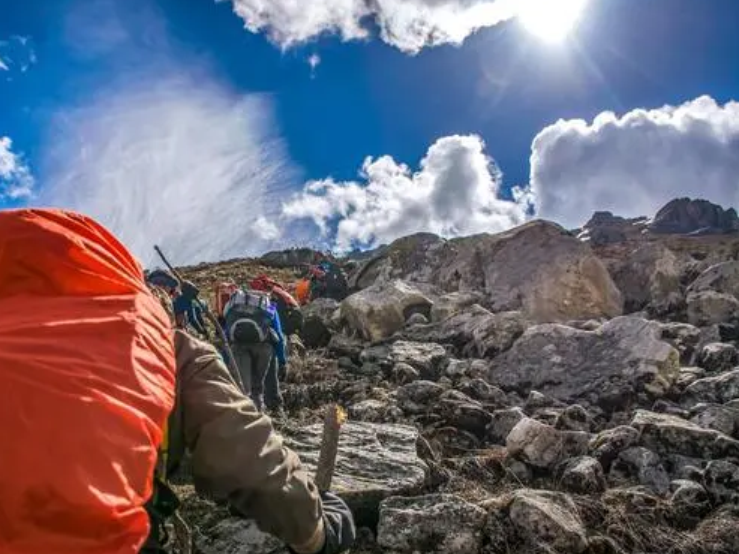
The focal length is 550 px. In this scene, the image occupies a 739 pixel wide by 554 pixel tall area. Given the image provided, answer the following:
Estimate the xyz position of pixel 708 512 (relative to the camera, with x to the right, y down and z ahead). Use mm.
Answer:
(3032, 2128, 5206)

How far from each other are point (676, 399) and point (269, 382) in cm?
649

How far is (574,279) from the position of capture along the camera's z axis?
49.7 ft

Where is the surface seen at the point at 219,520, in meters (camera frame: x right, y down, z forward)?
(-1.32, 2.14, 4.75)

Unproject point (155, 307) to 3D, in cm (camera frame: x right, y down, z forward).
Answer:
(-70, 10, 174)

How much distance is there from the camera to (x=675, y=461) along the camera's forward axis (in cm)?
616

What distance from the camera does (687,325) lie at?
1220cm

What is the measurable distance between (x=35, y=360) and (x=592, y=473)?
564 cm

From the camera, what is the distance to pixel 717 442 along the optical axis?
6256 millimetres

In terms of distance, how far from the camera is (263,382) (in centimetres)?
892

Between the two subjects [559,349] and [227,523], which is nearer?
[227,523]

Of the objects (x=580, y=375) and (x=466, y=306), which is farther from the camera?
(x=466, y=306)

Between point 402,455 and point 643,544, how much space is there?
7.44 ft

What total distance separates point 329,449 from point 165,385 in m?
2.22

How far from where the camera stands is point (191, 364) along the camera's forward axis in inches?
76.3

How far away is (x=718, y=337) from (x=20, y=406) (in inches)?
509

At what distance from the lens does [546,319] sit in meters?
14.6

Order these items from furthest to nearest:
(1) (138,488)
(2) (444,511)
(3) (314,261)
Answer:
(3) (314,261) > (2) (444,511) > (1) (138,488)

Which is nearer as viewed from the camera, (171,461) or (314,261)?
(171,461)

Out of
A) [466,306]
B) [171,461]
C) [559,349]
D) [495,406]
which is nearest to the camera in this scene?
[171,461]

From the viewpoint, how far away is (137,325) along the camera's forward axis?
1568mm

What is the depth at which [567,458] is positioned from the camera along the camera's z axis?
6276 millimetres

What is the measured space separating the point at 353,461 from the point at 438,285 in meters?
14.0
